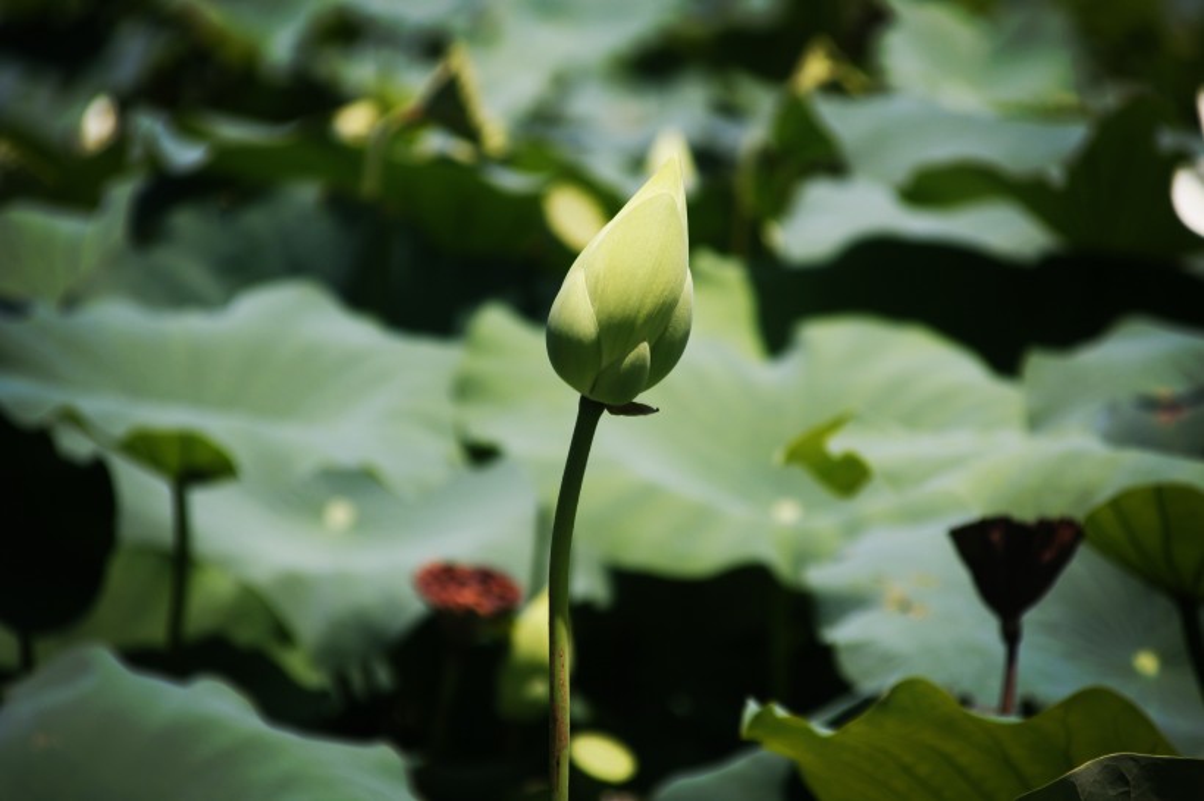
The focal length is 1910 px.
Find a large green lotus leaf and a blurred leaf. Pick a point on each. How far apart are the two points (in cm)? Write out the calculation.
Large green lotus leaf: at (724, 439), depth: about 150.1 cm
Blurred leaf: at (342, 545), depth: about 138.6 cm
Gap across the image: about 29.3 cm
Depth gap = 150.1 - 138.6 = 11.5 cm
Straight-line distance = sqrt(gap across the image^2 + depth gap^2) = sqrt(29.3^2 + 11.5^2) = 31.5 cm
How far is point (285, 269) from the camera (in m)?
1.79
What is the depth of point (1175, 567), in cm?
107.1
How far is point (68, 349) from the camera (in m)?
1.48
